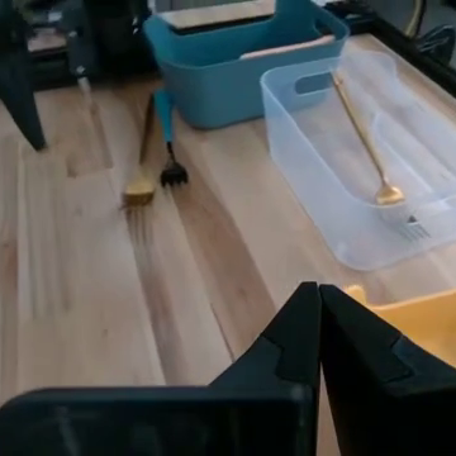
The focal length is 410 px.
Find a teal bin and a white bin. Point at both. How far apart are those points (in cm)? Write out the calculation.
Teal bin: pixel (209, 80), depth ≈ 40.3 cm
White bin: pixel (446, 170), depth ≈ 41.7 cm
Offset in the image plane ≈ 25.4 cm
Depth offset = 41.7 − 40.3 = 1.4 cm
Distance = √(offset in the image plane² + depth offset²) = √(25.4² + 1.4²) = 25.4 cm
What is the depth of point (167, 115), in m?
0.47
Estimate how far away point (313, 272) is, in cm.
32.8
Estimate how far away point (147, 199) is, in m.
0.38
